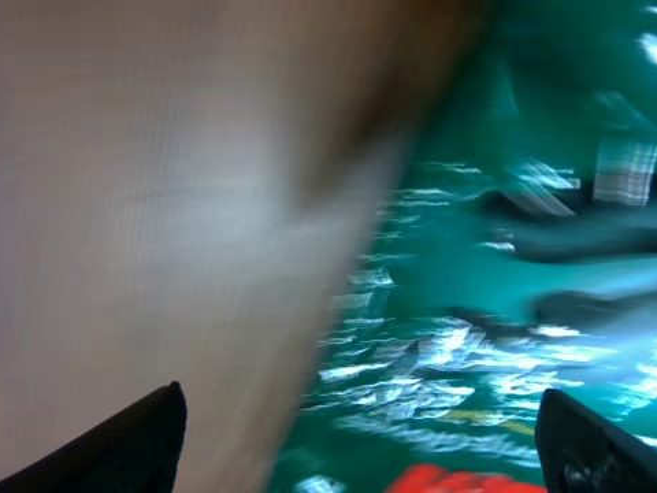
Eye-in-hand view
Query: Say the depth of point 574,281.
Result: ~0.11 m.
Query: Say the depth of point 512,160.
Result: ~0.09 m.
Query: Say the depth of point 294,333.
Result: ~0.15 m.
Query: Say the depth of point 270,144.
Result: ~0.11 m.
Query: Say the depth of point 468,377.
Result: ~0.14 m.
